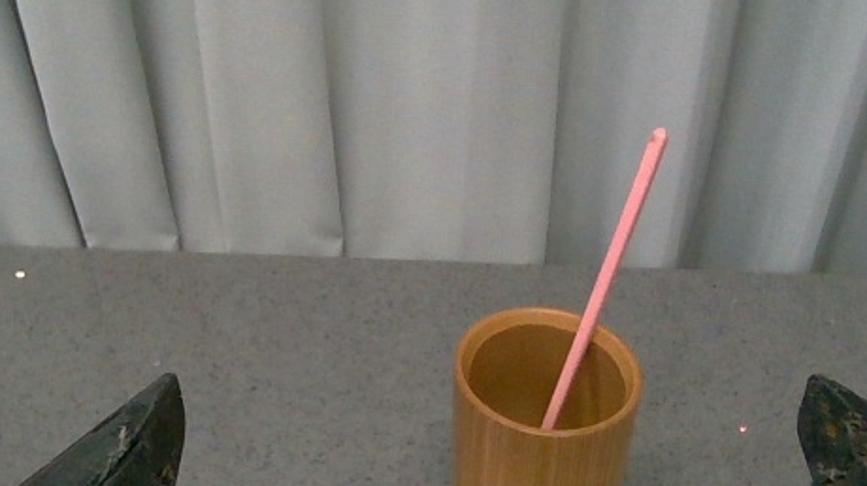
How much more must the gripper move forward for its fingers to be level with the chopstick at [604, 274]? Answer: roughly 0.212 meters
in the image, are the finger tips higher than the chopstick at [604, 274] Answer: no
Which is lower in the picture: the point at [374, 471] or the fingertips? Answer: the point at [374, 471]
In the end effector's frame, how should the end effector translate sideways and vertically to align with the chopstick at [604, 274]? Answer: right by 0.078 meters and down by 0.122 meters
